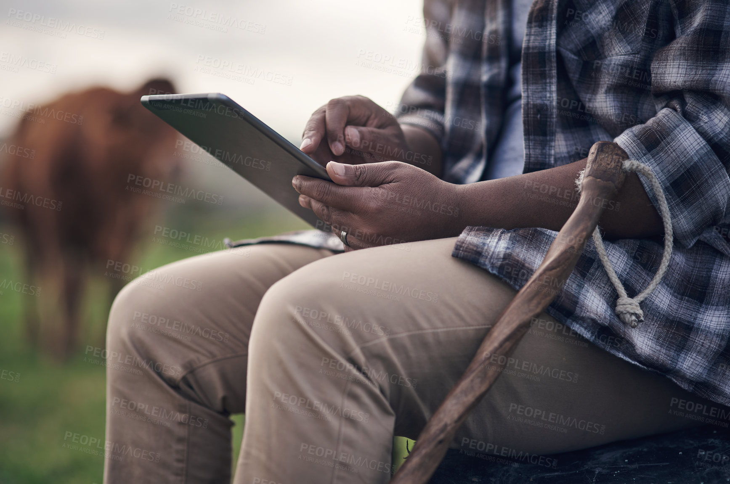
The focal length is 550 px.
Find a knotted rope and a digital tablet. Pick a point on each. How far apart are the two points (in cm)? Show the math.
Knotted rope: at (623, 300), depth ≈ 50.1 cm
Digital tablet: at (240, 144), depth ≈ 59.7 cm
Gap across the image ≈ 40.0 cm
Depth gap = 59.7 − 50.1 = 9.6 cm
Distance = √(gap across the image² + depth gap²) = √(40.0² + 9.6²) = 41.1 cm
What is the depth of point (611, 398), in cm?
53.1
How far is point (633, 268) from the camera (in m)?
0.54
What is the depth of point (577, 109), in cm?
65.2
